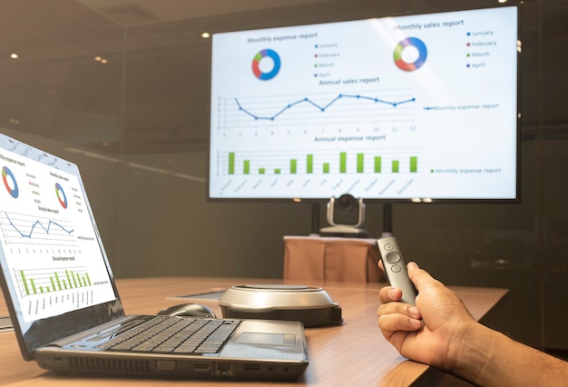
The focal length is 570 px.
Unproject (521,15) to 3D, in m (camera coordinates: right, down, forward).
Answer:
(0.77, -0.58, 1.86)

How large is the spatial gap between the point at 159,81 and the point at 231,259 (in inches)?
34.4

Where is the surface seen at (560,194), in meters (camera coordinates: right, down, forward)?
(1.00, 0.00, 2.08)

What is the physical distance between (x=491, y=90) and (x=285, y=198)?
78cm

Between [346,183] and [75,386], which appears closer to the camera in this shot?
[75,386]

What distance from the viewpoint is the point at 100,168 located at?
2.45 meters

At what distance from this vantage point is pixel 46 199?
1.99 ft

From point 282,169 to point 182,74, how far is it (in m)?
0.84

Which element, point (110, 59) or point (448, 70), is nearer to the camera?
point (448, 70)

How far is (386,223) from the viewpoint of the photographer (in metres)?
2.03

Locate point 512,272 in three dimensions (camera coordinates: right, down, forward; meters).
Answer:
(0.85, 0.30, 2.13)

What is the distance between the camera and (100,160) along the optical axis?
2438mm

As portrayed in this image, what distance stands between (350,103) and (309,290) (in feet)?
4.18

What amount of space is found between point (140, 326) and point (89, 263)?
4.1 inches

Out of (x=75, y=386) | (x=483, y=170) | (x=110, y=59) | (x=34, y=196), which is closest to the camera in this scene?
(x=75, y=386)

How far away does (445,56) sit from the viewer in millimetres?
1935

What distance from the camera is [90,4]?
7.71 feet

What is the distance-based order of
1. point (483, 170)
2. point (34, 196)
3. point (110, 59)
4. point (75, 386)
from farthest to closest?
point (110, 59) > point (483, 170) > point (34, 196) > point (75, 386)

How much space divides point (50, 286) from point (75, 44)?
6.33 ft

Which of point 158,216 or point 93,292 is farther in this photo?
point 158,216

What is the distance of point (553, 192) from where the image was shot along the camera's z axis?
82.1 inches

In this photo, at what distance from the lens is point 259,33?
2.13 meters

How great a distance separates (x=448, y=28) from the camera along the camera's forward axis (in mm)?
1939
